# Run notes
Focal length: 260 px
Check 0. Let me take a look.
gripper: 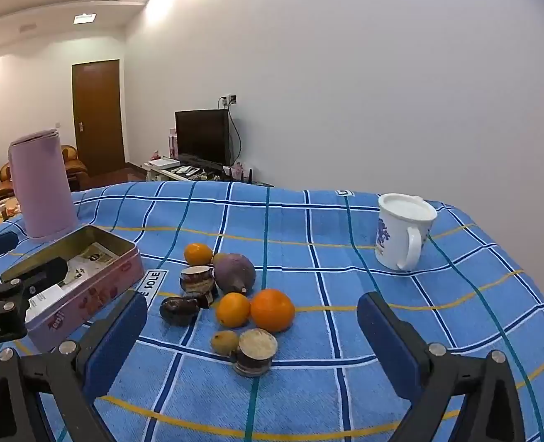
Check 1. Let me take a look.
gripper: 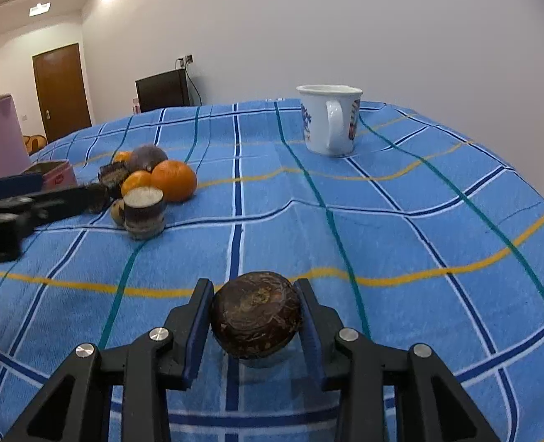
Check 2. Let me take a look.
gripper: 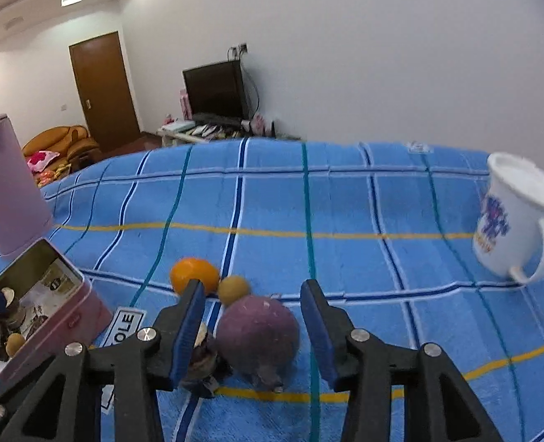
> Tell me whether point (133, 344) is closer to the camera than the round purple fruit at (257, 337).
yes
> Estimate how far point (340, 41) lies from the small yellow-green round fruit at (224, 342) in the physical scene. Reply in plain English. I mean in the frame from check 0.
My estimate is 1517 mm.
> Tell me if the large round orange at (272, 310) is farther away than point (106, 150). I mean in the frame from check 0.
no
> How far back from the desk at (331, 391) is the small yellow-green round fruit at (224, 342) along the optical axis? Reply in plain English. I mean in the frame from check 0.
33 mm farther.
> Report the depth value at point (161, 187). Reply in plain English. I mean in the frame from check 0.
Its depth is about 511 mm.
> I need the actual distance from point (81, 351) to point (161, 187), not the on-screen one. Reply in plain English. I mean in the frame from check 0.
Roughly 501 mm.
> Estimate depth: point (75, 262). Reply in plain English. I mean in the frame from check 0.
Depth: 329 mm.
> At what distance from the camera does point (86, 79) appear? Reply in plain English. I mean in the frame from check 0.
That's 2891 mm.
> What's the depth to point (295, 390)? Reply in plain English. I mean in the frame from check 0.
Its depth is about 190 mm.
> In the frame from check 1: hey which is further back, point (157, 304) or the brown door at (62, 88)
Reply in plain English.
The brown door at (62, 88) sits farther back.
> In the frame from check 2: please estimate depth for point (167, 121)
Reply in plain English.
Approximately 2276 mm.
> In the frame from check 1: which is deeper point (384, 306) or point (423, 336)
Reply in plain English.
Point (384, 306), I'd say.
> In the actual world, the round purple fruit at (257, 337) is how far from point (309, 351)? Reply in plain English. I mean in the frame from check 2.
54 mm
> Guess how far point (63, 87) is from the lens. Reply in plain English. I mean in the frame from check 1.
I'd estimate 2694 mm.
